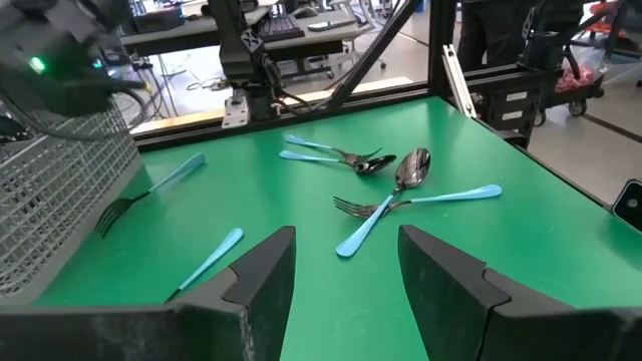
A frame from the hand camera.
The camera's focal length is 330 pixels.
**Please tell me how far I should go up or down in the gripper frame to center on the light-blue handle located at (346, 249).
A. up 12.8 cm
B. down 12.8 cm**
B.

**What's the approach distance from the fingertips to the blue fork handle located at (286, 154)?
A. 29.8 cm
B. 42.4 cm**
B.

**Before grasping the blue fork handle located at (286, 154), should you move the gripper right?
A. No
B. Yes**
A.

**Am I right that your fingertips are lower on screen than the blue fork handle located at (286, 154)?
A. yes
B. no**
A.

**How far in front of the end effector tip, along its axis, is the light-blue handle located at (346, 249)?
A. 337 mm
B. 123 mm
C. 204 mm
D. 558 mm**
C.

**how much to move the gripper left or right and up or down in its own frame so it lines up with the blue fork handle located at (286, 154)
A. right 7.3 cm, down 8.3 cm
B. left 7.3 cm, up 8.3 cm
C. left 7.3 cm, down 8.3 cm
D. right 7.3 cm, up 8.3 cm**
C.

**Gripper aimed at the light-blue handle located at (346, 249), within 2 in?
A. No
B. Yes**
A.

